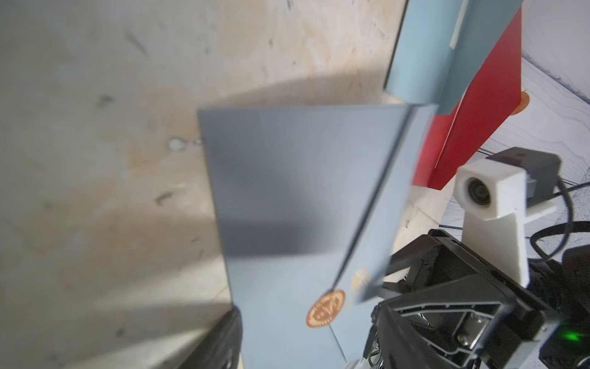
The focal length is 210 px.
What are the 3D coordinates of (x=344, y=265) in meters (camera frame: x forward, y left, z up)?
(0.122, -0.030, -0.045)

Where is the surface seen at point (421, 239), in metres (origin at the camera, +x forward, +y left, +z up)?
(0.180, -0.112, -0.046)

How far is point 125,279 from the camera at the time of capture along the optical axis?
0.057 metres

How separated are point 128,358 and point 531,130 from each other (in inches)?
28.80

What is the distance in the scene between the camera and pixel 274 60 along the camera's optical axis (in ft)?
0.220

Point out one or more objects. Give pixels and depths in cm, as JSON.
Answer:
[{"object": "seal", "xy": [325, 308], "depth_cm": 12.9}]

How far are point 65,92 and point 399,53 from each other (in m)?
0.131

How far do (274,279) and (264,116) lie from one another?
6.6 centimetres

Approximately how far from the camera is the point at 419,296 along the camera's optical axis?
0.134 metres

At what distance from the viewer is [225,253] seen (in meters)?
0.077

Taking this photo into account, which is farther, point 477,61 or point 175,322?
point 477,61

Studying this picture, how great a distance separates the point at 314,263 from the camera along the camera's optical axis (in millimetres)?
107

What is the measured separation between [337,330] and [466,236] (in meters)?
0.133

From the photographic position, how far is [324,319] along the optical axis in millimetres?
134

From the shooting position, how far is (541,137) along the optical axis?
0.454 meters

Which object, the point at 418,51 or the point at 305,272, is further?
the point at 418,51

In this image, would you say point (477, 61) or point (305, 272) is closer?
point (305, 272)

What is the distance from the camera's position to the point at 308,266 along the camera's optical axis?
0.105 m
